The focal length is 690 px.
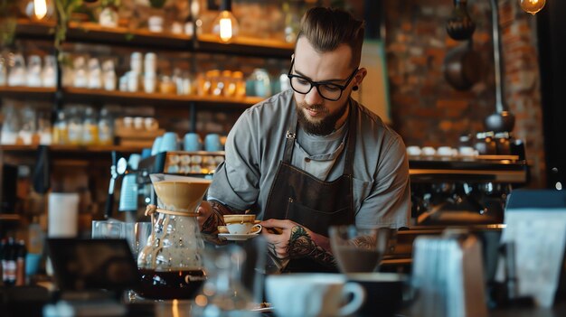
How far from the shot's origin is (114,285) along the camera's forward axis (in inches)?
47.4

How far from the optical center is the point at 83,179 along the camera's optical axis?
516cm

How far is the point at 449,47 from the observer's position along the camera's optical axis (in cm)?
612

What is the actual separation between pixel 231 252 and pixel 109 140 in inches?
165

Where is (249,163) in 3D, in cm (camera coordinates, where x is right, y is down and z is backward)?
(-12, 2, -251)

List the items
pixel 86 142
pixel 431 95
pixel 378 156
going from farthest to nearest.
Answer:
1. pixel 431 95
2. pixel 86 142
3. pixel 378 156

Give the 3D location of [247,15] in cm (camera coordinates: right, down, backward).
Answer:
(-29, -117, -564)

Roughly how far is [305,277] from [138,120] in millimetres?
4210

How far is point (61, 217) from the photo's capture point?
479 centimetres

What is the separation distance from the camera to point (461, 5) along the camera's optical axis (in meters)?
3.98

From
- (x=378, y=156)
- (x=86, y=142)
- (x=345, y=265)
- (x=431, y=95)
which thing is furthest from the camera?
(x=431, y=95)

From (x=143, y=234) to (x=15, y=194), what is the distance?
3360 millimetres

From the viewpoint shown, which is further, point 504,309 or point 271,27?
point 271,27

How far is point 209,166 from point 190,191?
2398mm

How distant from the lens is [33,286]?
1270 mm

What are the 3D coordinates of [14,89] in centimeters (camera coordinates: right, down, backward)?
(-187, -48, -479)

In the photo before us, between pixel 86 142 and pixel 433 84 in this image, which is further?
pixel 433 84

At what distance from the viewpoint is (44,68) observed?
4914 mm

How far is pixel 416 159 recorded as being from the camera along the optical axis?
407 cm

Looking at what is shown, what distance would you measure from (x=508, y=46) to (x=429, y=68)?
2.29 feet

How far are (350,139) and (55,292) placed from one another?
1500 millimetres

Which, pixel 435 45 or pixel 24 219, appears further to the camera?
pixel 435 45

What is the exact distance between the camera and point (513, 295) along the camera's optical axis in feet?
4.30
